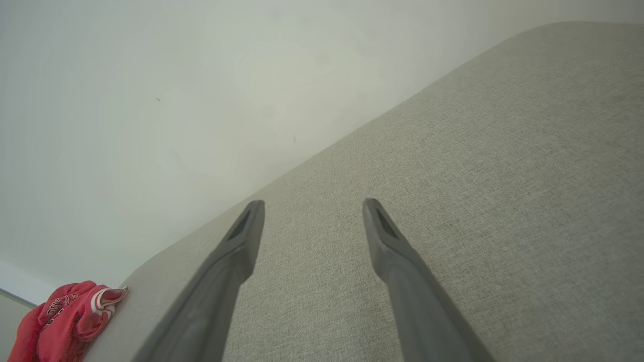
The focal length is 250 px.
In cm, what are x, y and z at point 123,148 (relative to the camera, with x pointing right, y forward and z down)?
(-49.4, 59.8, -12.9)

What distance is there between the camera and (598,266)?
0.419 feet

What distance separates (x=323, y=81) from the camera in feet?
1.701

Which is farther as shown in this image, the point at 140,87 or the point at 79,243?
the point at 79,243

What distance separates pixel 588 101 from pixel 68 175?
101.1 centimetres

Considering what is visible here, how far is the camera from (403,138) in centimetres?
30.7

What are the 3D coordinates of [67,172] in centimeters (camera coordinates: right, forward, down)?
(-68.4, 63.3, -7.5)

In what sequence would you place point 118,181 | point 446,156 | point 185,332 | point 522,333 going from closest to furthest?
point 185,332
point 522,333
point 446,156
point 118,181

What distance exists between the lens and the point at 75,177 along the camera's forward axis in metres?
0.641

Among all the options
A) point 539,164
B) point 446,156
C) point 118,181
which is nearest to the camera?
point 539,164

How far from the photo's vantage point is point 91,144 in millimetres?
592

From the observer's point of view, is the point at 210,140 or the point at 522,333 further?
the point at 210,140

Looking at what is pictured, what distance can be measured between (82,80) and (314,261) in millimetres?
661

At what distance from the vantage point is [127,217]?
71.9 centimetres

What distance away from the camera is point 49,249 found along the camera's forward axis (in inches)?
31.11

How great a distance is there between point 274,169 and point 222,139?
0.142m

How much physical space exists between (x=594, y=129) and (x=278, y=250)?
0.302 metres

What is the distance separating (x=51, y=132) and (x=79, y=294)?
0.417 meters

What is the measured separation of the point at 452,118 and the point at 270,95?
388 mm

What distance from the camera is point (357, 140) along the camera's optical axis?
1.274 feet

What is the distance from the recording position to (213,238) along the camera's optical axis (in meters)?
0.421

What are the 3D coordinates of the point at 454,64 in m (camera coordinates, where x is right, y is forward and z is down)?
(0.269, 0.499, -0.278)

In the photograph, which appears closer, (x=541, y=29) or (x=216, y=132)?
(x=541, y=29)
